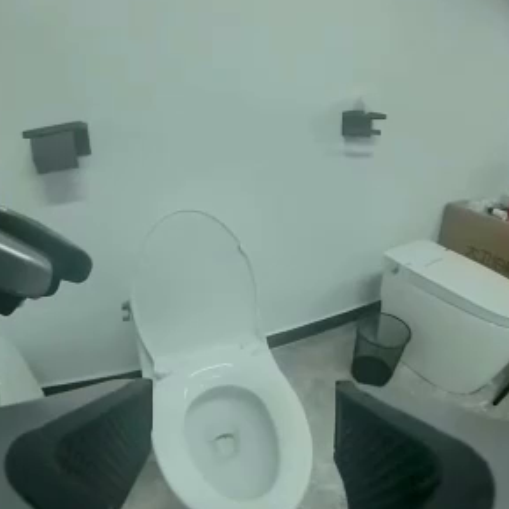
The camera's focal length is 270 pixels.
Q1. Estimate the distance between the camera and the lid at [195, 283]. (in metres) Just the number.
A1. 0.716

Q2. I need the width of the lid at [195, 283]. (in metres) Just the number.
A2. 0.327

